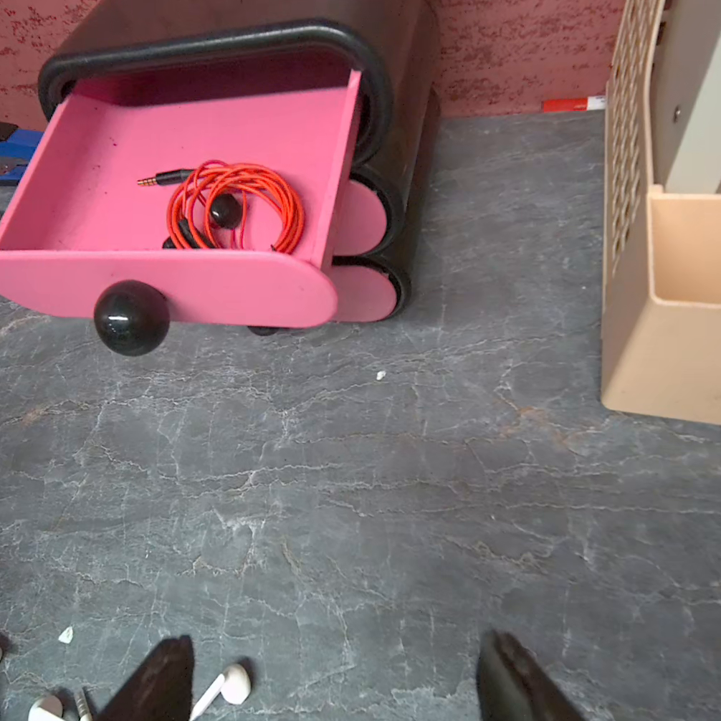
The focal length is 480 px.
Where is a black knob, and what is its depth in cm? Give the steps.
Position in the image: (130, 311)
Opposite edges: (93, 318), (168, 318)
Span in the image = 168 - 93 = 75 px
Real span ≈ 3.0 cm
Depth = focal length * real span / span in the image = 480 * 3.0 / 75 = 19.2 cm
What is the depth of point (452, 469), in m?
0.286
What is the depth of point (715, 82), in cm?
19.6
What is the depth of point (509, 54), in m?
0.435
